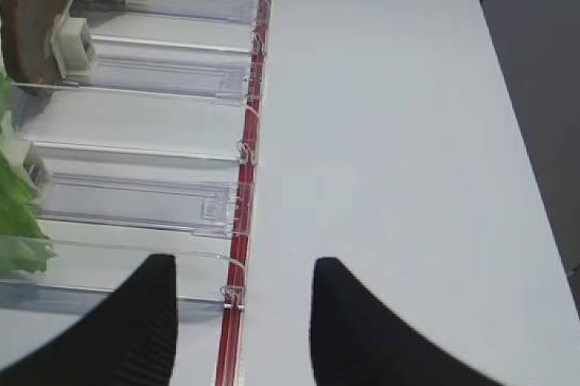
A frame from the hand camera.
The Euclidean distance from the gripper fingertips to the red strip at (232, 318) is 181 millimetres.
